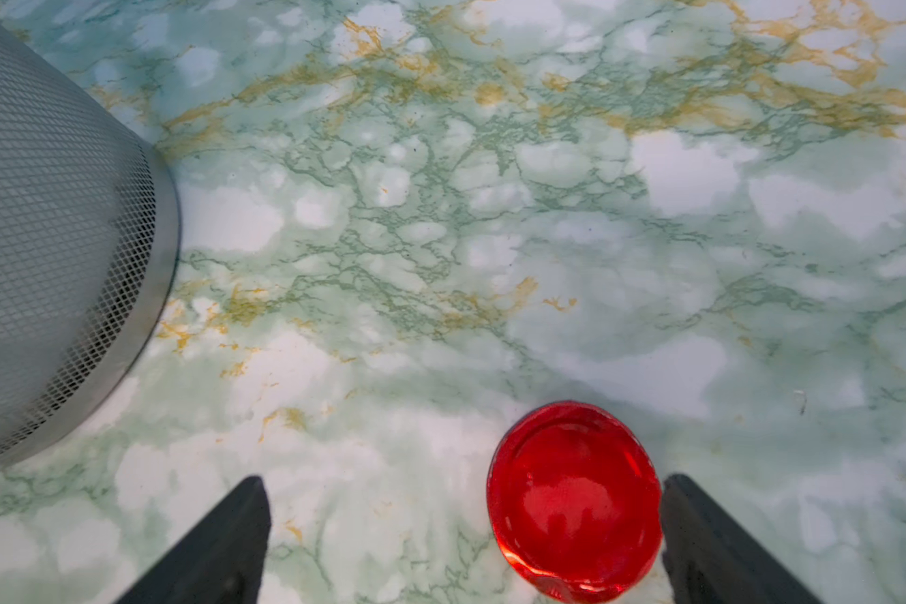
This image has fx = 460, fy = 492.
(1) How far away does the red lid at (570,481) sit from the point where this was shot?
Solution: About 6.4 inches.
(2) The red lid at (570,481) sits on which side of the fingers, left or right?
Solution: Right, that's it.
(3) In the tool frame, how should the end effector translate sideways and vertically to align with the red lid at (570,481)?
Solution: The gripper should go 1.6 inches right and 2.2 inches down.
